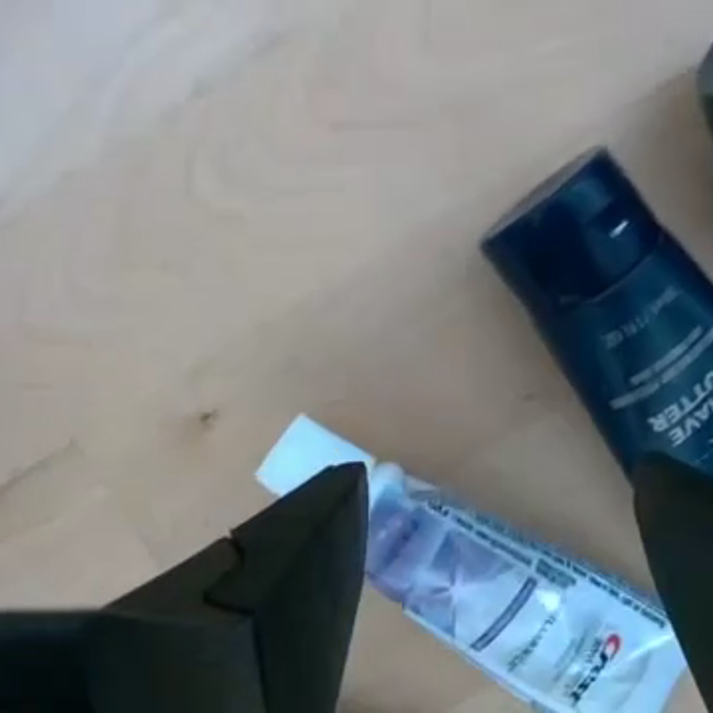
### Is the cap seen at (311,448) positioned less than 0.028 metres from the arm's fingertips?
no

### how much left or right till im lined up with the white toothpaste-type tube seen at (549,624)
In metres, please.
right: 0.011

